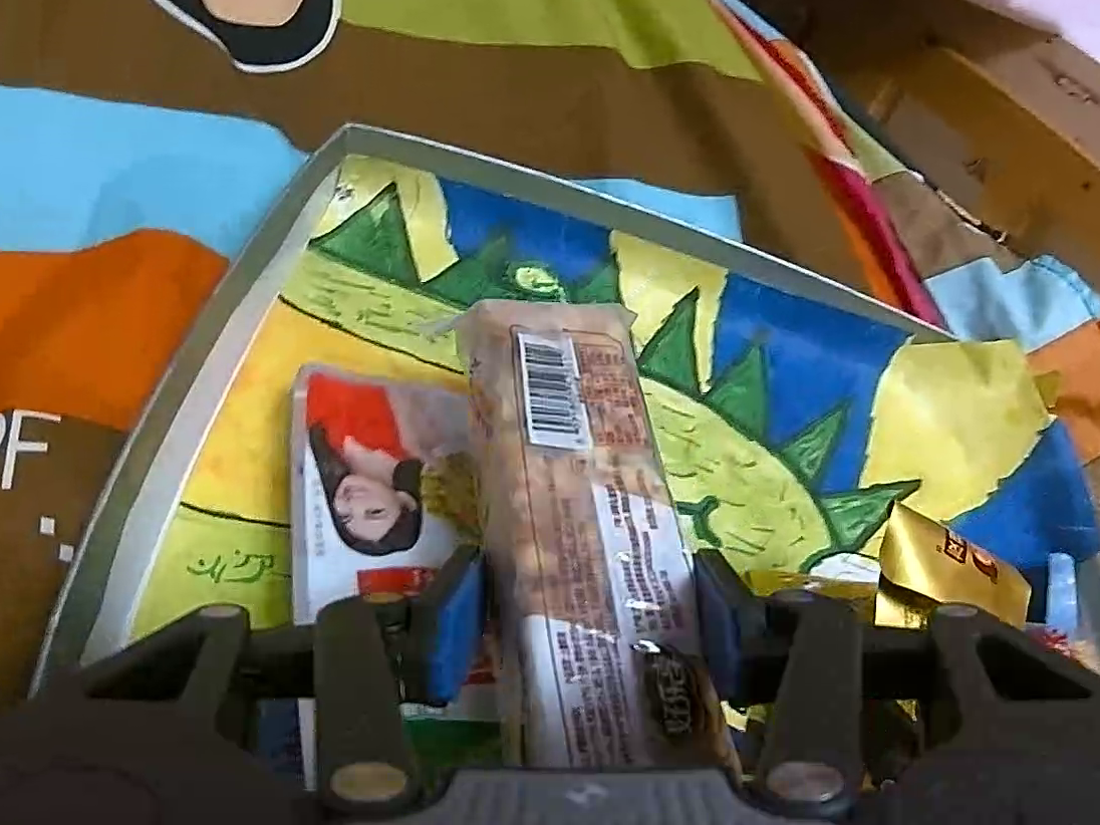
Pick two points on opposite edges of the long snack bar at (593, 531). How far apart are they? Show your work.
Actual size ≈ 3.8 cm
Endpoints: (484, 544), (677, 522)
Size in the image = sqrt((677 - 484)^2 + (544 - 522)^2) = 194 px
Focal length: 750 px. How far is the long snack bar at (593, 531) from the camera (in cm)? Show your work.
Distance = focal length * actual size / size in the image = 750 * 3.8 / 194 = 14.7 cm
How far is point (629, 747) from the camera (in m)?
0.112
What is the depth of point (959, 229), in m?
0.383
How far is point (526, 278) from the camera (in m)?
0.297
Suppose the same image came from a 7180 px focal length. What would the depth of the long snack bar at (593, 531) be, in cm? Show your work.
Distance = focal length * actual size / size in the image = 7180 * 3.8 / 194 = 140.6 cm
